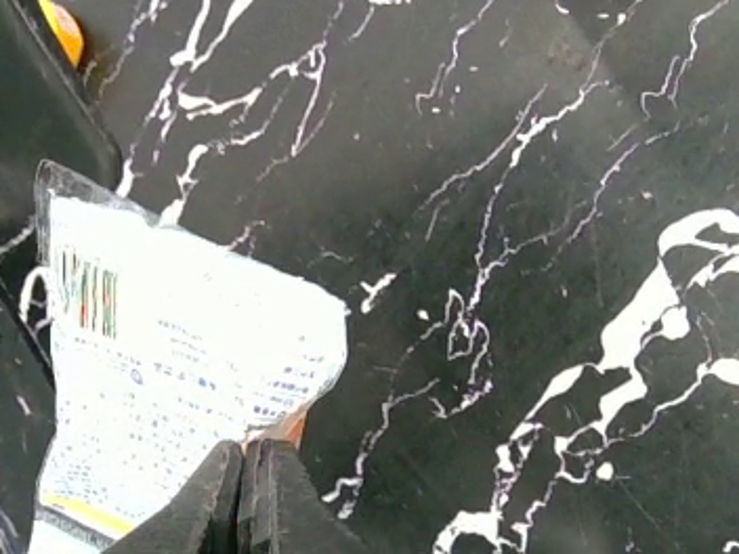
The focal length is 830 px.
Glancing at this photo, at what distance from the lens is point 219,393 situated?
6.15 inches

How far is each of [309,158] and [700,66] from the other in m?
0.126

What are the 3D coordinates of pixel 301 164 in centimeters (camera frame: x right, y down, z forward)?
(-2.5, -3.9, 29.7)

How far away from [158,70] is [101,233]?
0.202 m

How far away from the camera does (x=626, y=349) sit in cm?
22.9

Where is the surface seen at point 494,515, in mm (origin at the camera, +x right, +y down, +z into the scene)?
(36, 69, 238)

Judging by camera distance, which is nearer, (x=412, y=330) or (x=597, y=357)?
(x=597, y=357)

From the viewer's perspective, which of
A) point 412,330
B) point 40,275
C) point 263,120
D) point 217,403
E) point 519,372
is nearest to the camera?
point 217,403

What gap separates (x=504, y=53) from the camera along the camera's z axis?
264 mm

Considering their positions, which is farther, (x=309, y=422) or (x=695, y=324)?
(x=309, y=422)

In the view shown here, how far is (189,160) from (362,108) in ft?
0.258

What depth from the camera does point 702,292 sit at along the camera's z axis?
0.729 feet

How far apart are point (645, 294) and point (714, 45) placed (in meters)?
0.068

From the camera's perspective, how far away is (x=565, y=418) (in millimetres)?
233

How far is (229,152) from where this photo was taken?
31.6 cm

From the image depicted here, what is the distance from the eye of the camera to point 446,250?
26.2cm

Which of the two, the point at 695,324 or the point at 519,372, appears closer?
the point at 695,324

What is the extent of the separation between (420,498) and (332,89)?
0.470 feet

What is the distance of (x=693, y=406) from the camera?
21.8 centimetres

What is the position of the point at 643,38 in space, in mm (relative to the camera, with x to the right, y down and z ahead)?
(75, -65, 243)

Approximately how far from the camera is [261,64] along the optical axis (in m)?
0.316

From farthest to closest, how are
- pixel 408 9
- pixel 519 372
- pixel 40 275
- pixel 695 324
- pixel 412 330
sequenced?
pixel 40 275 > pixel 408 9 > pixel 412 330 > pixel 519 372 > pixel 695 324

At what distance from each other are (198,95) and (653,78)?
172 millimetres
